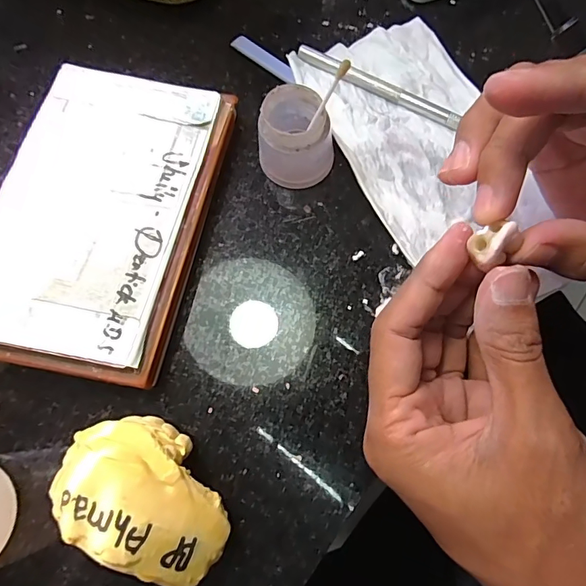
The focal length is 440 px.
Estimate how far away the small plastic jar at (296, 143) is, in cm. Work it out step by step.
Edge pixels: (294, 83), (294, 190)
Physical span ≈ 5.5 cm
Apparent span = 190 − 83 = 107 px
Depth = focal length × physical span ÷ apparent span = 440 × 5.5 ÷ 107 = 22.6 cm
